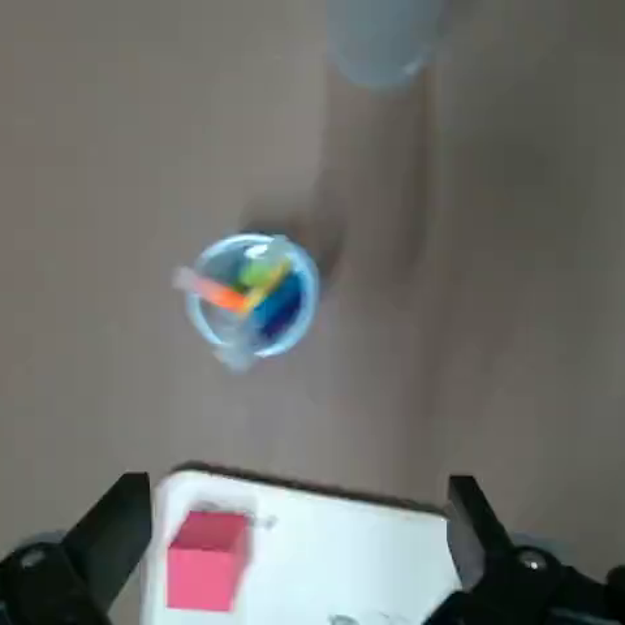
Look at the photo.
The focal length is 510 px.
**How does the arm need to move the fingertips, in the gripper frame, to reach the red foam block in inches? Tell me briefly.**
The move is 4.0 inches to the left, 7.3 inches down and 10.4 inches forward.

